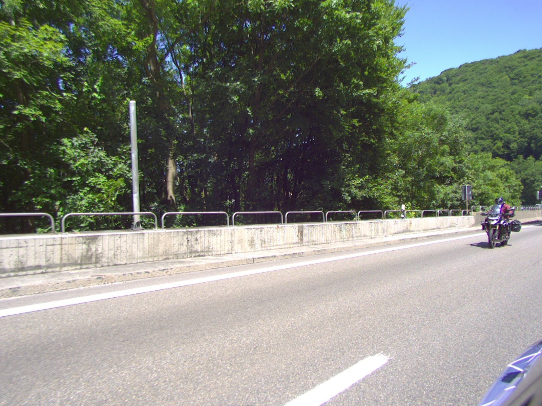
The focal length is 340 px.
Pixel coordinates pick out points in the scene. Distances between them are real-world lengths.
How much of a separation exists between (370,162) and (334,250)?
14.7 meters

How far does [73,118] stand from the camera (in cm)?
1653

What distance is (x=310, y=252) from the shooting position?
33.3 ft

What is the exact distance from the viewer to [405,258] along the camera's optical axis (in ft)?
31.7

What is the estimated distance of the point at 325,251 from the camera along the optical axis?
35.0ft

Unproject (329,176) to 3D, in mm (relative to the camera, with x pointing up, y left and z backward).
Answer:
(1494, -3325, -19584)

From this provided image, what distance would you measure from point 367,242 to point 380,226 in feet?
7.96

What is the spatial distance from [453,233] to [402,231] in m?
4.22

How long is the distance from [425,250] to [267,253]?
18.2 ft

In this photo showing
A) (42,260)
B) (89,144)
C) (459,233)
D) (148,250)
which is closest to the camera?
(42,260)

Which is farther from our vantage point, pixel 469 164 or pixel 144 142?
pixel 469 164

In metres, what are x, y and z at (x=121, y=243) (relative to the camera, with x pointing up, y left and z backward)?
(-0.83, 3.18, -6.97)

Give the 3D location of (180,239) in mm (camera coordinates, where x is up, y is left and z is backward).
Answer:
(-854, 2186, -7976)

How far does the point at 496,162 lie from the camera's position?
46881mm

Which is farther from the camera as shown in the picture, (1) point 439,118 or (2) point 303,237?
(1) point 439,118

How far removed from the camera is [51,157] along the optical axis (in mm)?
10969

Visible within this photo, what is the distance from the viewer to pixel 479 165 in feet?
135

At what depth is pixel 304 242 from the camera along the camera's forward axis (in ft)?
36.5

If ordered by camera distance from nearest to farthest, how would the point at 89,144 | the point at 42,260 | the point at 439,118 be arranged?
the point at 42,260, the point at 89,144, the point at 439,118

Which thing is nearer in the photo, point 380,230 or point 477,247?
point 477,247

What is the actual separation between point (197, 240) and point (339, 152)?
13935mm

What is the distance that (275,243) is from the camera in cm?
1021

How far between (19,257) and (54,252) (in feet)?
1.75
